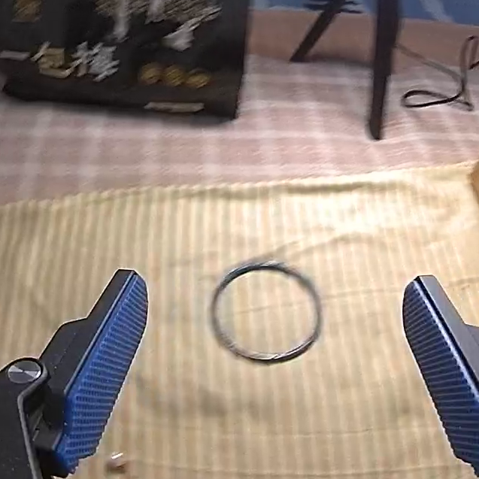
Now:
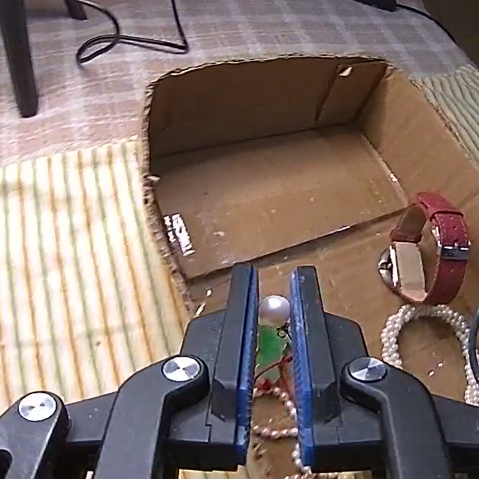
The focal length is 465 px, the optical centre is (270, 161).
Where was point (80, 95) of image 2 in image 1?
[414, 131]
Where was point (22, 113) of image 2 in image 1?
[375, 137]
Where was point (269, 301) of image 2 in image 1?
out of view
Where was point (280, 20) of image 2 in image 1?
out of view
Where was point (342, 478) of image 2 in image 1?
out of view
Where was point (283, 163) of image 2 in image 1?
out of view
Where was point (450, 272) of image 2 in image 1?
out of view
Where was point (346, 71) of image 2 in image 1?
out of view
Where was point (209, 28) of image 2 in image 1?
out of view
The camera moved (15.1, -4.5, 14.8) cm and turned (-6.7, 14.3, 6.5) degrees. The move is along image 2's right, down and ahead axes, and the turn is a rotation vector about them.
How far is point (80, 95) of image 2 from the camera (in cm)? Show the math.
Same point in image 1: (414, 131)
Lens distortion: too large to triangulate
Depth ≈ 29.5 cm
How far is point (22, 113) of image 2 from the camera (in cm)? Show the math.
Same point in image 1: (375, 137)
Lens distortion: too large to triangulate
Depth ≈ 27.7 cm
